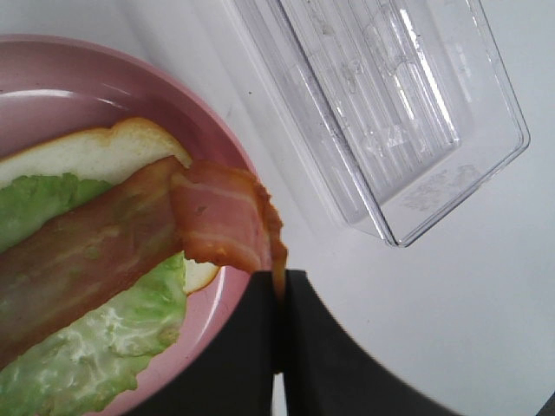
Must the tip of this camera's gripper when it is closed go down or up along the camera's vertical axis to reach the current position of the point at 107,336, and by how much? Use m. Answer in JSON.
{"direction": "down", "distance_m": 0.038}

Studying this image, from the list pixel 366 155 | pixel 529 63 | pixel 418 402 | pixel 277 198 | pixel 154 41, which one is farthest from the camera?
pixel 529 63

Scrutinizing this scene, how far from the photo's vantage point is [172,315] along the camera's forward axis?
0.703 feet

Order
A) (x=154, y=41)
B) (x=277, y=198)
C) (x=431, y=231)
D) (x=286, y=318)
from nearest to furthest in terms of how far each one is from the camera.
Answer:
1. (x=286, y=318)
2. (x=154, y=41)
3. (x=277, y=198)
4. (x=431, y=231)

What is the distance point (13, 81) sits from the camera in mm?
200

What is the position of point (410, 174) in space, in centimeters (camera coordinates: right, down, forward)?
(9.9, -1.1, 31.5)

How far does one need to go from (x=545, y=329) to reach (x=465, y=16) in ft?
0.936

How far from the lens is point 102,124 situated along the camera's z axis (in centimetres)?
21.5

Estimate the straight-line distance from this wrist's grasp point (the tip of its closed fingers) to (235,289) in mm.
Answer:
128

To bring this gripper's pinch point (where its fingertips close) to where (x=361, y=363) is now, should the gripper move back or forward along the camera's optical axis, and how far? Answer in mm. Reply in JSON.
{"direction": "back", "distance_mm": 47}

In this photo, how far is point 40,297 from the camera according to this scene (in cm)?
18.9

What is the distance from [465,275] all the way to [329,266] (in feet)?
0.416

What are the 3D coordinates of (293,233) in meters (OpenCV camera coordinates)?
(0.011, 0.029, 0.278)

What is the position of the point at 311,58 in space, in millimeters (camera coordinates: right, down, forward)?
(23, -85, 278)

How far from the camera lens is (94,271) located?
196mm

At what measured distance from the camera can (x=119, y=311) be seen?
0.669 feet

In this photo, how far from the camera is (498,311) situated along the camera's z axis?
1.182 ft

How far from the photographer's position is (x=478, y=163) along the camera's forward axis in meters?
0.299

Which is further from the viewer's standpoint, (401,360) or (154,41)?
(401,360)

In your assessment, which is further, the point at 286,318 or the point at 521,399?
the point at 521,399

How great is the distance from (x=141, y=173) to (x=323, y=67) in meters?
0.143

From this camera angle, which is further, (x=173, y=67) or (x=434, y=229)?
(x=434, y=229)

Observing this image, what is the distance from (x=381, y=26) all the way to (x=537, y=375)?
1.094 feet

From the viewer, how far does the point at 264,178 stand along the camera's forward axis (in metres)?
0.267

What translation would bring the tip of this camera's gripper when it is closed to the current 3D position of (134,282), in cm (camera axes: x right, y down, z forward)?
(-6.7, 1.2, 8.3)

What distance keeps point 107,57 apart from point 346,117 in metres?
0.156

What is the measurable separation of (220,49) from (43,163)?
117 millimetres
